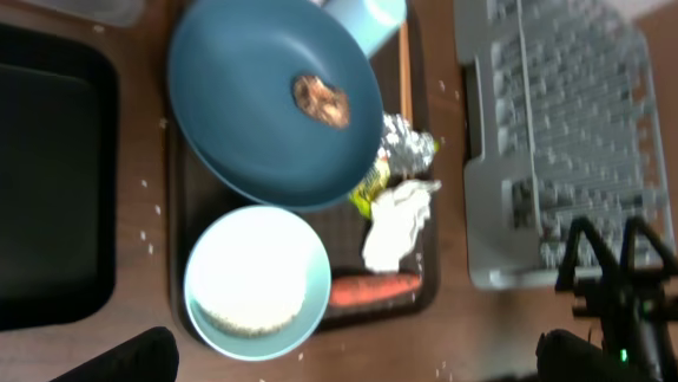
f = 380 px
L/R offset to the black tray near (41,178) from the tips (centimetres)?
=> 22.3 centimetres to the left
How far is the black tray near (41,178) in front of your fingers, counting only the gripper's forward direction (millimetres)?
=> ~177 millimetres
